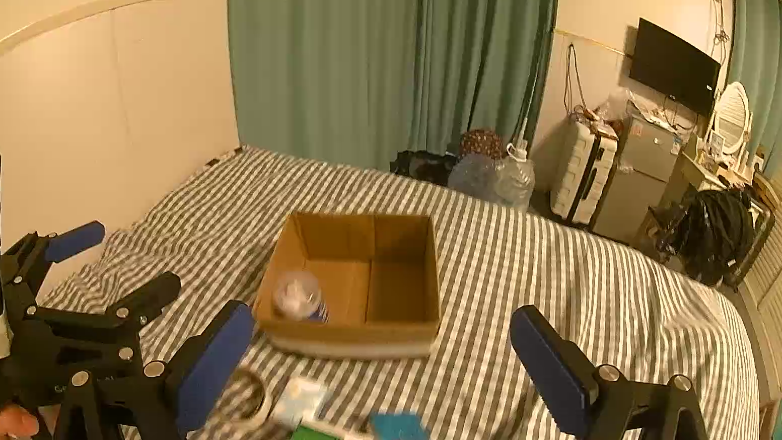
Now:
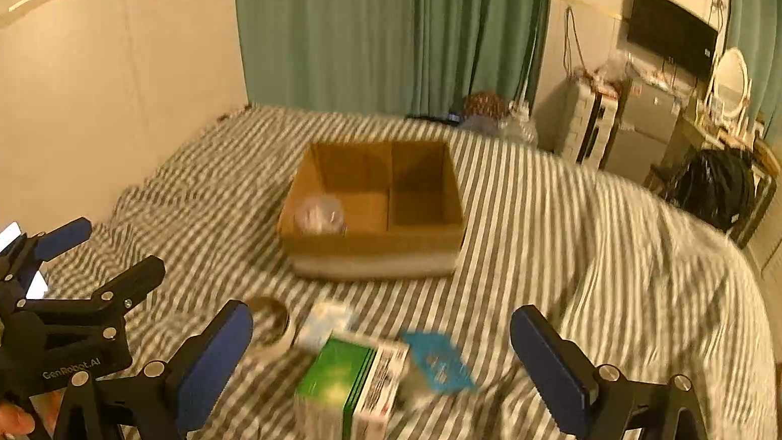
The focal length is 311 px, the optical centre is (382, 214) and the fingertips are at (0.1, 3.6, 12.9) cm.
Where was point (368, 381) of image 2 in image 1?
out of view
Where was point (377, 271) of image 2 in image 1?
[352, 352]
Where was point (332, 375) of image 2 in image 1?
out of view
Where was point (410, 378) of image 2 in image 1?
out of view
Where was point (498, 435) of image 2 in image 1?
out of view
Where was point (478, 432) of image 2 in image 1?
out of view
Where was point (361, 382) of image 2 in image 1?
out of view
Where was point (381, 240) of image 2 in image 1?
[354, 332]
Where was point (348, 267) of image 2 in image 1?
[324, 347]
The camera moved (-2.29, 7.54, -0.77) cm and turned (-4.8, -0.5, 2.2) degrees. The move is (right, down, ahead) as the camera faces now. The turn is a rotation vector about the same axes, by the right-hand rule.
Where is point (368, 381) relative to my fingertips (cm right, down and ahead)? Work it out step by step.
Same point in image 1: out of view, so can't triangulate
Estimated depth ≈ 23.0 cm
Right of the camera ≈ -1.2 cm
Down from the camera ≈ 13.8 cm
From the fingertips = (right, down, depth) − fingertips = (-1.2, 13.8, 23.0) − (0.1, 3.6, 12.9) = (-1.3, 10.2, 10.1) cm
Would closing now pinch that exact spot? no
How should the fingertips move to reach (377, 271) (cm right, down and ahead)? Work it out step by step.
Same point in image 1: (352, 352)
Lens distortion: too large to triangulate
Estimated depth ≈ 38.9 cm
Right of the camera = (x − centre x) × depth / focal length = (377 − 382) × 38.9 / 311 = -0.6 cm
Down from the camera = (y − centre y) × depth / focal length = (271 − 214) × 38.9 / 311 = 7.1 cm
From the fingertips = (right, down, depth) − fingertips = (-0.6, 7.1, 38.9) − (0.1, 3.6, 12.9) = (-0.7, 3.5, 26.0) cm
Would closing now pinch that exact spot? no
